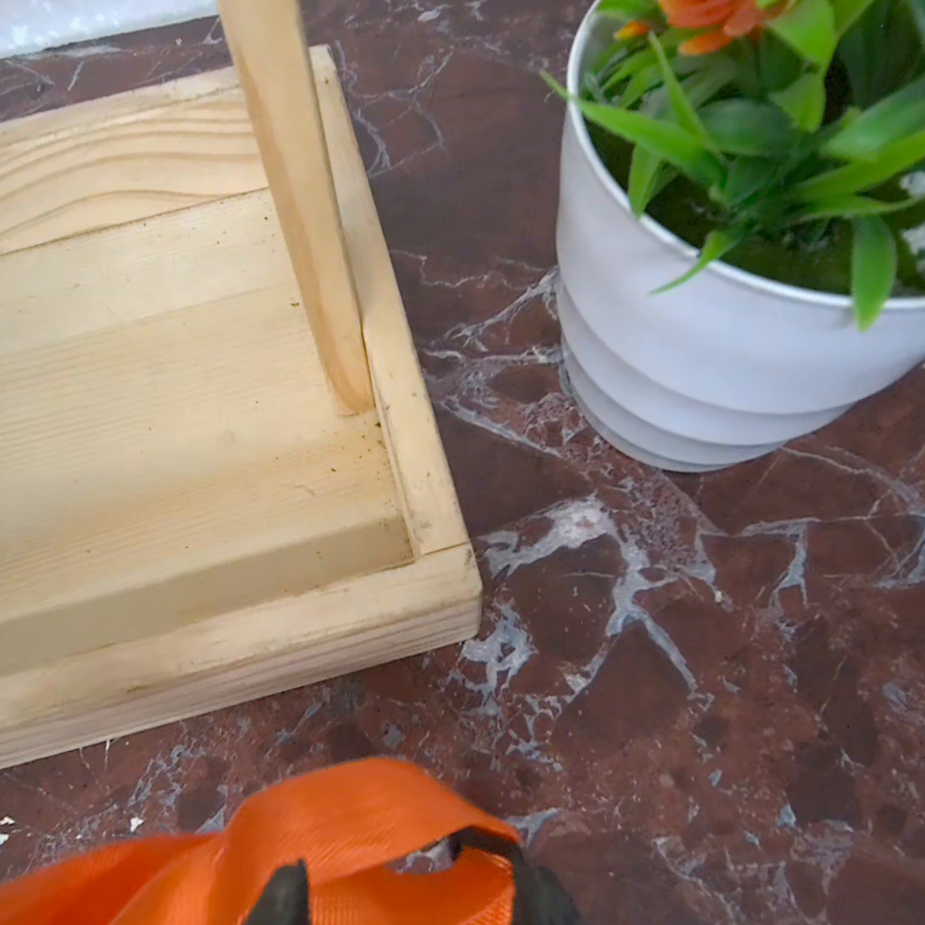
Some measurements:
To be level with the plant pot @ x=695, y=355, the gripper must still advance 10.8 cm.
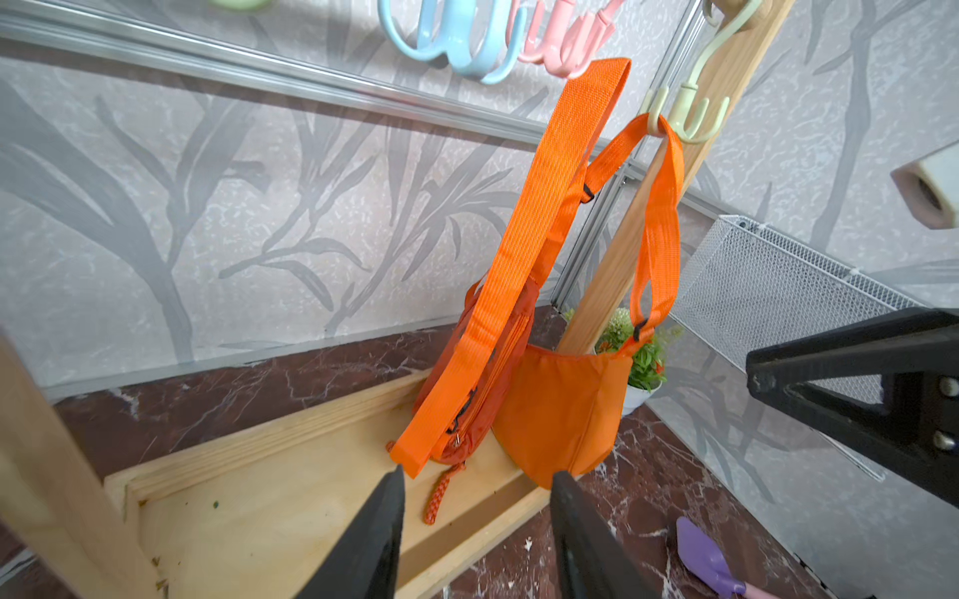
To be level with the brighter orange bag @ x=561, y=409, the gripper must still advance 26.9 cm.
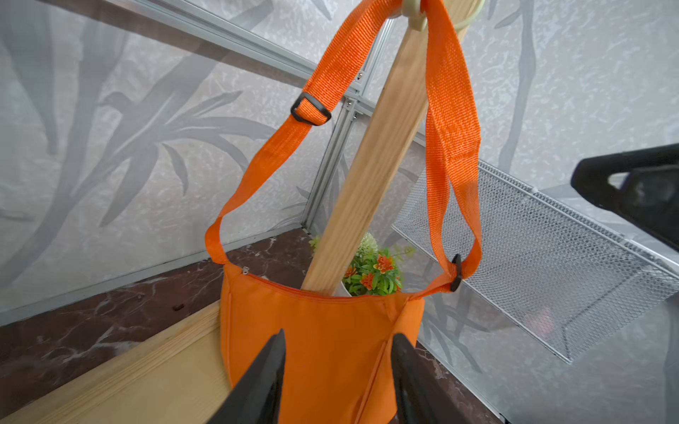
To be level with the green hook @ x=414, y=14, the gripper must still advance 13.6 cm.
